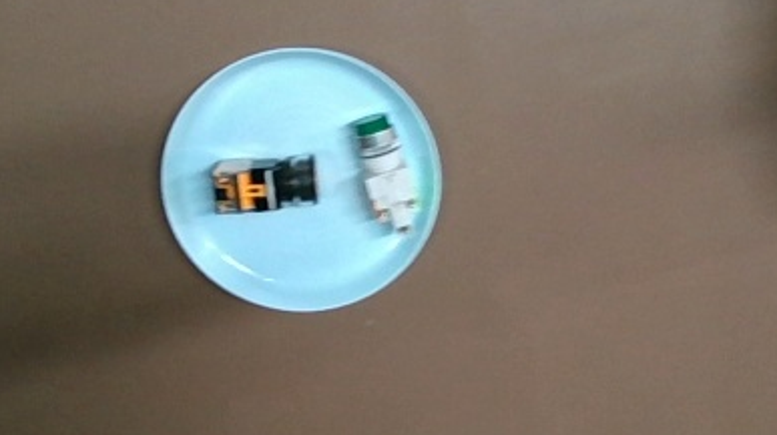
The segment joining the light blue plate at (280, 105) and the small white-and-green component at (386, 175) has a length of 0.09 m.
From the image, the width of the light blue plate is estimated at 0.19 m.
